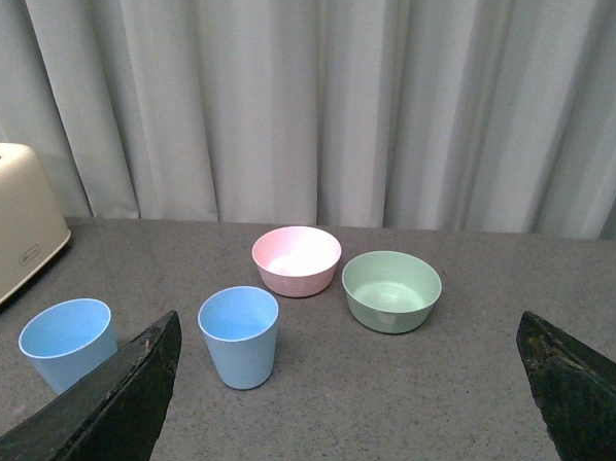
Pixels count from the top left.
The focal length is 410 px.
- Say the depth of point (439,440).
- 0.368 m
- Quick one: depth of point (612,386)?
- 0.072 m
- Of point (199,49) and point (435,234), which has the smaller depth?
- point (199,49)
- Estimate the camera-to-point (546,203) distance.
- 0.701 m
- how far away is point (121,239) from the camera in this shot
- 0.671 m
